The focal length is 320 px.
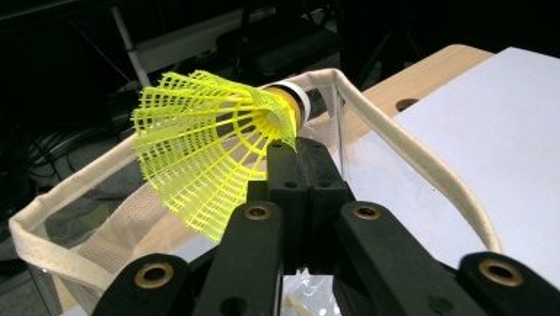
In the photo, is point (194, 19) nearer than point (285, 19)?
No

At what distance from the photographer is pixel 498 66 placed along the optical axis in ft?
1.76

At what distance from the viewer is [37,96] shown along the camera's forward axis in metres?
1.22

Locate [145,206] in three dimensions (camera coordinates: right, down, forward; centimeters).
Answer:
(-8.3, 3.0, 19.1)

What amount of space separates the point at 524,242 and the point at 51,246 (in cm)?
37.9

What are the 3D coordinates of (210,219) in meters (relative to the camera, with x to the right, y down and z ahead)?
(-0.036, 0.032, 0.162)

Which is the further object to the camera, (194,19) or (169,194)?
(194,19)

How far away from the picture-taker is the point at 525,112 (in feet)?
1.47

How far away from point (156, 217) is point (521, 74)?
1.929 feet

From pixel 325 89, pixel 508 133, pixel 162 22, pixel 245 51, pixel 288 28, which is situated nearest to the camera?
pixel 325 89

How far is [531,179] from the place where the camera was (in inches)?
14.28

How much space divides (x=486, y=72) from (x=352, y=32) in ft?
3.16

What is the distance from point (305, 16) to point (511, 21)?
0.73 metres

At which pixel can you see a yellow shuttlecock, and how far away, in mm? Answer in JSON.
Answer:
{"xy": [213, 140], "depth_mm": 164}

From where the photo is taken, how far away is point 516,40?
1.02 metres

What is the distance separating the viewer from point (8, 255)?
1066 mm

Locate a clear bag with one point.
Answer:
(407, 153)

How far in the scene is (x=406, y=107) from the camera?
51.2 cm

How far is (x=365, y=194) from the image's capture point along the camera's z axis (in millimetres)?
365
